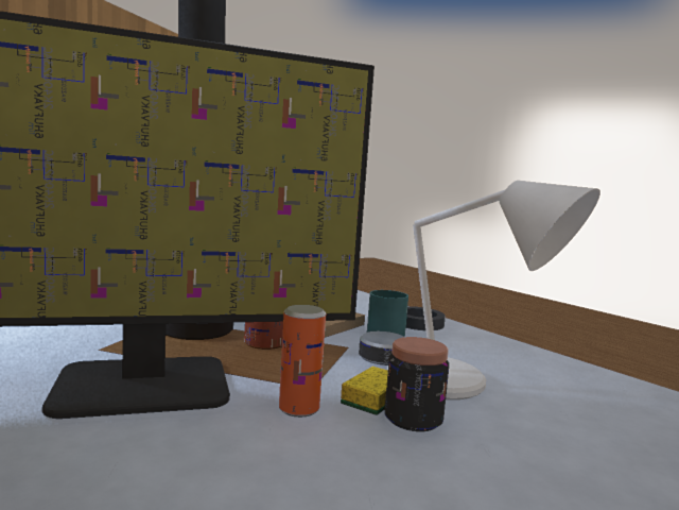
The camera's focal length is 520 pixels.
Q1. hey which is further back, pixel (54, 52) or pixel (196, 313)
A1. pixel (196, 313)

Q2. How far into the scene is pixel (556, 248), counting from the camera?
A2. 72.2 centimetres

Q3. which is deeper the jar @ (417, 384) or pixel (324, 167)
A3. pixel (324, 167)

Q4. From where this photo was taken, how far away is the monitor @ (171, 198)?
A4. 67.8 centimetres

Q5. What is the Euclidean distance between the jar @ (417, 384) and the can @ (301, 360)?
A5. 14.3 centimetres

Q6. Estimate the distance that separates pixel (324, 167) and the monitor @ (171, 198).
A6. 21.1 centimetres

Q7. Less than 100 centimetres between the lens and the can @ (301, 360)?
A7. yes

